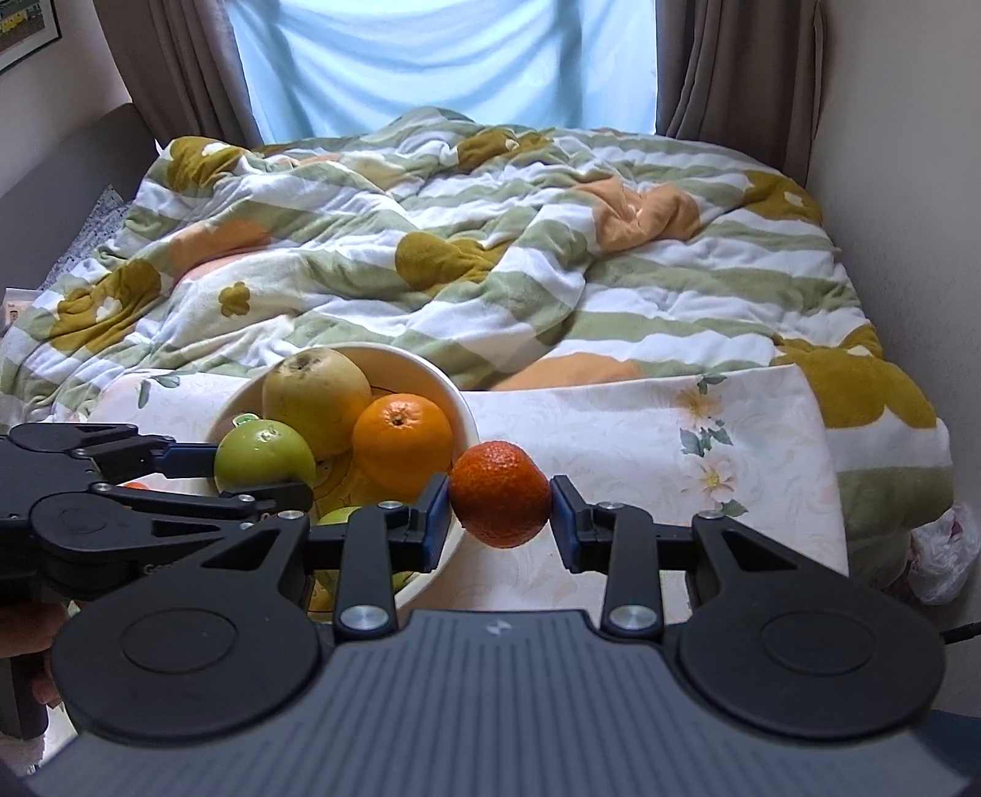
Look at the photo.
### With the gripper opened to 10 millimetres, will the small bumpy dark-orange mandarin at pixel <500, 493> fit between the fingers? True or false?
false

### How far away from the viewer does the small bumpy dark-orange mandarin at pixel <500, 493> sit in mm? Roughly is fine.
The small bumpy dark-orange mandarin at pixel <500, 493> sits about 122 millimetres away.

